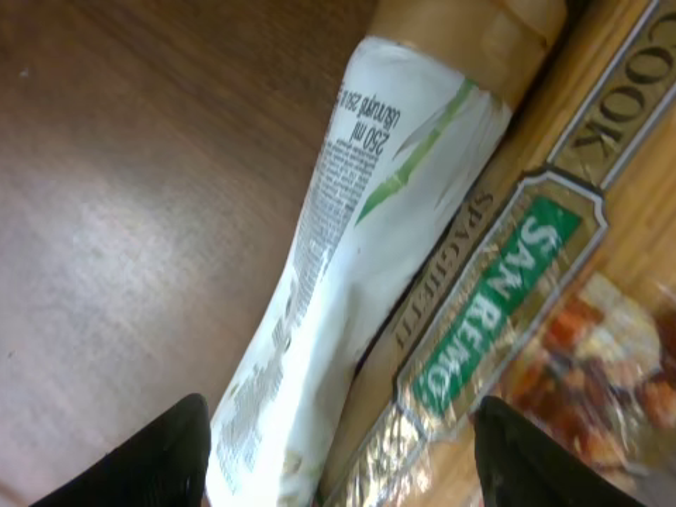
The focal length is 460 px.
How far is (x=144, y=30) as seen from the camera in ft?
0.657

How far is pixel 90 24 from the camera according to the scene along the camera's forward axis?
8.33 inches

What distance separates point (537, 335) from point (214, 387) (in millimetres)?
144

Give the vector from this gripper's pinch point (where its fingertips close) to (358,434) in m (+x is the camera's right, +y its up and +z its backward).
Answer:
(0.006, -0.024, -0.052)

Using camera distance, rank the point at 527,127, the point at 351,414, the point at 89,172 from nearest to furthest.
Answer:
the point at 527,127 → the point at 351,414 → the point at 89,172

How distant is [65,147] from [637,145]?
23.9 centimetres

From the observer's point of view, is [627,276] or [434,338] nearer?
[627,276]

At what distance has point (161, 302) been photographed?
212 millimetres

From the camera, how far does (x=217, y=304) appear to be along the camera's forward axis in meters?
0.200

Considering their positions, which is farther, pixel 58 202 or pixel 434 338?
pixel 58 202

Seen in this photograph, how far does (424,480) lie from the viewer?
128 millimetres

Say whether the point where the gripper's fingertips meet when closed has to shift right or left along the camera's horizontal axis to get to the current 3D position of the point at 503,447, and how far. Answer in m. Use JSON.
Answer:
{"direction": "right", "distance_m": 0.028}

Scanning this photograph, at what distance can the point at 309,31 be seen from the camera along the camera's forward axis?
0.562ft

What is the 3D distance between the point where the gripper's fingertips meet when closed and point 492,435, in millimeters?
30

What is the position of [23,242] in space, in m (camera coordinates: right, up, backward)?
(-0.169, 0.006, -0.245)

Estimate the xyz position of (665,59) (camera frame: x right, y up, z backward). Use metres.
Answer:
(0.074, 0.044, -0.102)

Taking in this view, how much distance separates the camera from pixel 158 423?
0.078 m

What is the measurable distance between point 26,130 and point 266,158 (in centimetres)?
14.5

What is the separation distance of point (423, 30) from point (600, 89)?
1.82 inches

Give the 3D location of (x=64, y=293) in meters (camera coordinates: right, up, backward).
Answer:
(-0.142, -0.021, -0.236)

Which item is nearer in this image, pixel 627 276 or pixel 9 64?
pixel 627 276

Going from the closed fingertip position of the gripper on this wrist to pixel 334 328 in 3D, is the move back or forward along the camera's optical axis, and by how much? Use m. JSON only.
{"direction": "forward", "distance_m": 0.031}

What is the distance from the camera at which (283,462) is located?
137mm

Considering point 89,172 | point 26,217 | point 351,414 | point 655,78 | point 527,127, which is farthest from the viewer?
point 26,217

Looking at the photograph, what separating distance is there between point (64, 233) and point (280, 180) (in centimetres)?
12.8

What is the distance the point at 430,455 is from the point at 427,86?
0.099 m

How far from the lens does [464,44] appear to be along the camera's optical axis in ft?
0.352
